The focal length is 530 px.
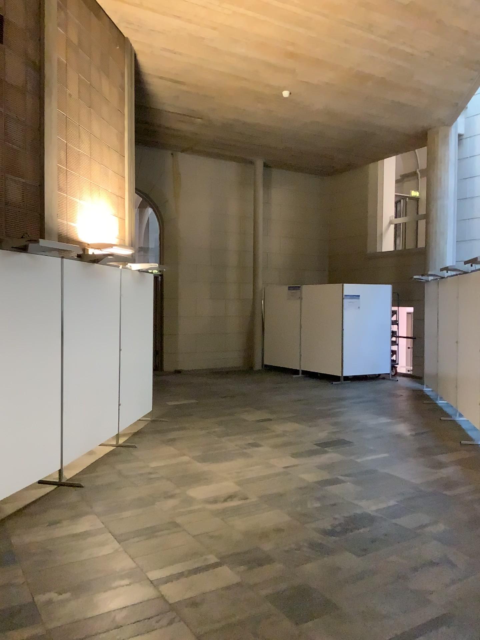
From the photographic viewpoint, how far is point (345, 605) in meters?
2.75

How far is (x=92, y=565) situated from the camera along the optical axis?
123 inches

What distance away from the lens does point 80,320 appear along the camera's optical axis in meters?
4.78

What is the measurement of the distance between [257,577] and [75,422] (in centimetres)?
240

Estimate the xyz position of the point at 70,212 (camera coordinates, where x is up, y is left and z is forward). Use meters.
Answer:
(0.94, 1.58, 4.95)

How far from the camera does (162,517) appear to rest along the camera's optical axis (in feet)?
12.4

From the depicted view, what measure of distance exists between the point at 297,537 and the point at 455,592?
3.27ft

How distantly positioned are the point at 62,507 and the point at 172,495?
83cm

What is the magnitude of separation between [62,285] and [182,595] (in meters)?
2.67

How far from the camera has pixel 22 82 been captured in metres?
4.40

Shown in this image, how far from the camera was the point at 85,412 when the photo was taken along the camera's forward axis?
195 inches

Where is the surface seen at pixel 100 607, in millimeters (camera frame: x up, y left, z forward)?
(-1497, 707, 2701)

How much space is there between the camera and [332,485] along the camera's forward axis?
4.46 meters

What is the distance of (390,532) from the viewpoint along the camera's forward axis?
11.7 ft

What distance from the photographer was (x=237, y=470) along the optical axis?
481 centimetres

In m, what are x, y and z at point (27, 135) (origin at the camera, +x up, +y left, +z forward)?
(1.49, 1.77, 4.44)
